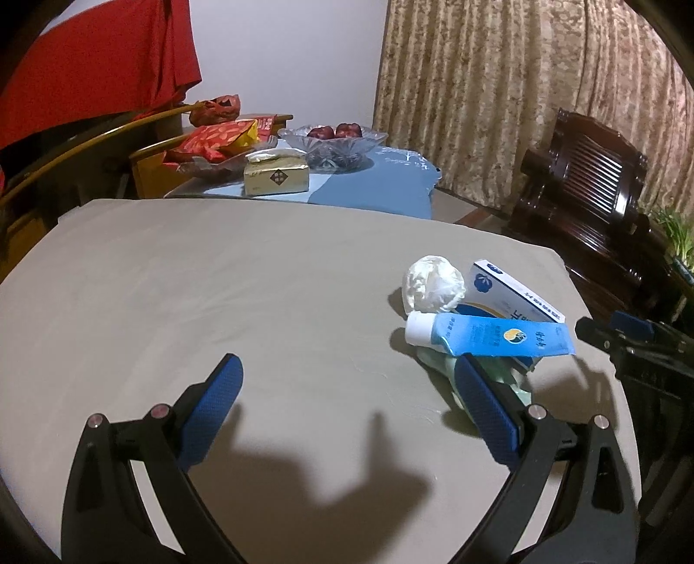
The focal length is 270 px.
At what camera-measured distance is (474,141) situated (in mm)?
1681

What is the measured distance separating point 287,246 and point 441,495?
0.311 meters

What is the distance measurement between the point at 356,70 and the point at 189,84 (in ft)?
4.952

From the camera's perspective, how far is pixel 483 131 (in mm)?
1592

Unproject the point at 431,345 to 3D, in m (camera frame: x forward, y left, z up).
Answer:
(0.195, -0.062, -0.046)

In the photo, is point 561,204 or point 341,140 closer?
point 341,140

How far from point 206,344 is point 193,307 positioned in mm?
54

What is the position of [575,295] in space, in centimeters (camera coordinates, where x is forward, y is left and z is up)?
(30.0, -34.6, -1.5)

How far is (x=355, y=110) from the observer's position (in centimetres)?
195.2

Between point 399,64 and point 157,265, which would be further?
point 399,64

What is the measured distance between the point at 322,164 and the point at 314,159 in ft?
0.079

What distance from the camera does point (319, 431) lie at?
0.163 metres

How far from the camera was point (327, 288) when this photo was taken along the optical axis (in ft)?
0.905

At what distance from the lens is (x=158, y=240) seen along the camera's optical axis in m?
0.336

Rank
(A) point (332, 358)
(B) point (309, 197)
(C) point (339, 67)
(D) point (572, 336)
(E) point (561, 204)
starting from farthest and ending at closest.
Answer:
(C) point (339, 67) → (E) point (561, 204) → (B) point (309, 197) → (D) point (572, 336) → (A) point (332, 358)

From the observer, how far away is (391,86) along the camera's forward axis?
73.36 inches

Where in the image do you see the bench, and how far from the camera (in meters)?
(216, 282), 0.273 meters

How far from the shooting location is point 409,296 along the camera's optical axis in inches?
9.34
